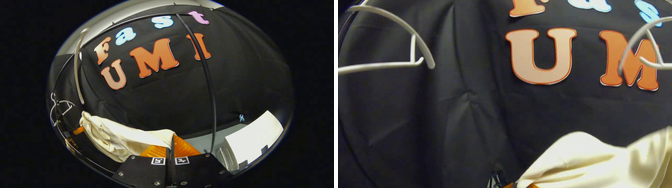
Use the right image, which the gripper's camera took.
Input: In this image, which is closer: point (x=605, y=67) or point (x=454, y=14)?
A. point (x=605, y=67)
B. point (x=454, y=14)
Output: A
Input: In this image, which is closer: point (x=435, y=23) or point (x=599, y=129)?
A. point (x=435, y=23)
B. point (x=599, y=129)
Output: B
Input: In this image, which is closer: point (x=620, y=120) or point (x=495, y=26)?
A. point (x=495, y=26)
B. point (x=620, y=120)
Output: B
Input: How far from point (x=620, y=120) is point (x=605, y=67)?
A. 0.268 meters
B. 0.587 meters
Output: A
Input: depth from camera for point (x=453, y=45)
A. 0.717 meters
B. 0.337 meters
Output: A
